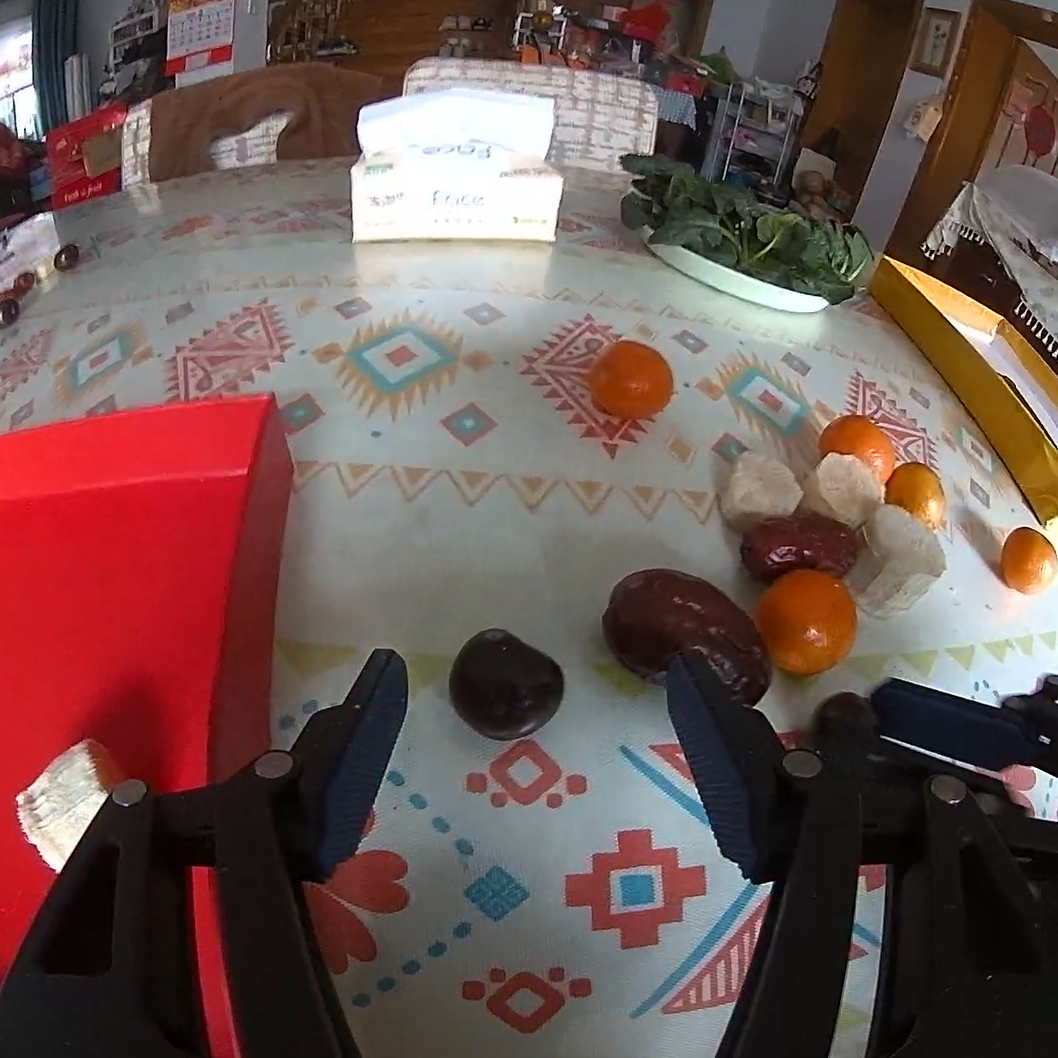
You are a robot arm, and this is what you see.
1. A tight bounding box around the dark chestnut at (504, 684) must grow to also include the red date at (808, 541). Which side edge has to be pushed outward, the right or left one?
right
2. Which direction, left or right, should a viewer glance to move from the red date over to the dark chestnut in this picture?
left
